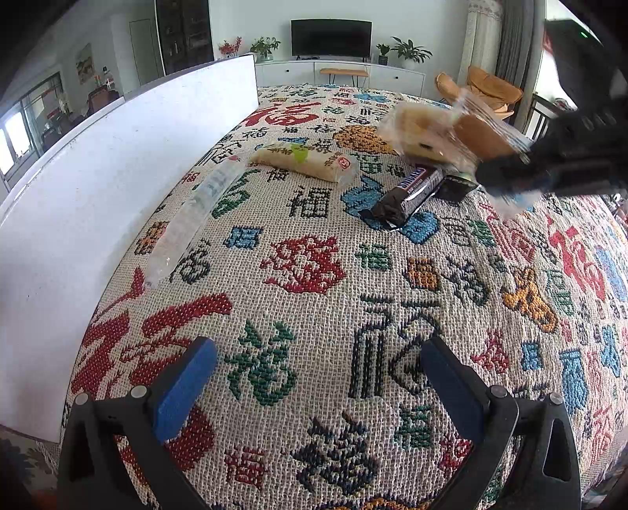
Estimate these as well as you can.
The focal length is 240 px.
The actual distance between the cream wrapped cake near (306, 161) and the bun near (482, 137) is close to 14 centimeters.
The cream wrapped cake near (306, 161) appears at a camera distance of 18 centimeters.
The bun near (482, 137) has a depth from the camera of 11 centimeters.
